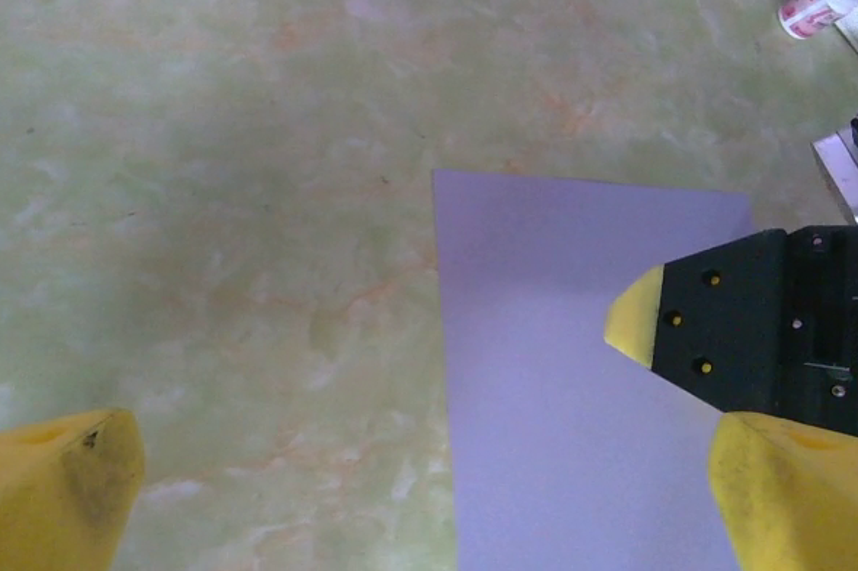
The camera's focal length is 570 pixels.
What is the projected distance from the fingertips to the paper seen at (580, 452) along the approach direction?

To be level with the paper seen at (580, 452), the gripper must still advance 10.4 cm.

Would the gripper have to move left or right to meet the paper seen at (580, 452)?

To grasp the paper seen at (580, 452), the jaws have to slide right.

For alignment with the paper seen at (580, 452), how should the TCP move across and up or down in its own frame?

To center the paper seen at (580, 452) on the tool axis, the gripper moves 6.9 cm to the right and 13.8 cm down.

